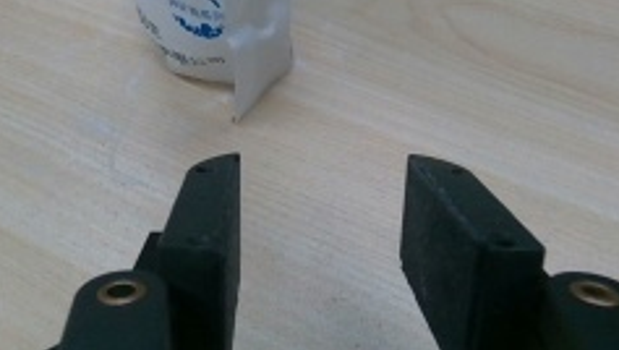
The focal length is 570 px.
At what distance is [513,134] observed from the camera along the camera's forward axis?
0.598ft

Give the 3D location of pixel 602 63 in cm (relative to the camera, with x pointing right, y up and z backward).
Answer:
(10.2, 3.9, -20.3)

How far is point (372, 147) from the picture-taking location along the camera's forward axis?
17.7 cm

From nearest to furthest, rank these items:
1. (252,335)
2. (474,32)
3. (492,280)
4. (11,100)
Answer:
1. (492,280)
2. (252,335)
3. (11,100)
4. (474,32)

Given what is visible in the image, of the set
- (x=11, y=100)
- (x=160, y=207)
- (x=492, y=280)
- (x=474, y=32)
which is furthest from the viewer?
(x=474, y=32)

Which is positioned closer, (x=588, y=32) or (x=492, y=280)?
(x=492, y=280)

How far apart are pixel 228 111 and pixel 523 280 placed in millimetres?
126

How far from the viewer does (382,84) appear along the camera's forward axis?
0.632 feet

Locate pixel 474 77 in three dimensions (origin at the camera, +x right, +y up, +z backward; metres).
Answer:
(0.056, 0.033, -0.197)

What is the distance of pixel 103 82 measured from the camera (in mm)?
189

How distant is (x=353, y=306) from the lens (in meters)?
0.146

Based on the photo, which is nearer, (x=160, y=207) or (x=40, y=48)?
(x=160, y=207)

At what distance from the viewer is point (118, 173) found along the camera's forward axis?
0.167 meters

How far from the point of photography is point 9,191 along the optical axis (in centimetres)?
16.1

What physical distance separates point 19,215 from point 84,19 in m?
0.086

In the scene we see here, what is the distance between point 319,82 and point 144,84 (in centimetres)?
5.9

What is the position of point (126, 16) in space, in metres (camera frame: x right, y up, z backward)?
(-0.069, 0.059, -0.208)

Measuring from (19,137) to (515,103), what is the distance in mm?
160

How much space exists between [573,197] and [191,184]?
0.125 meters

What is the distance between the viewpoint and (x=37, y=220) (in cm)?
15.6

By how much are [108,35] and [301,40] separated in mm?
71

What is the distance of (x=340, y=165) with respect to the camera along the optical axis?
0.172 metres
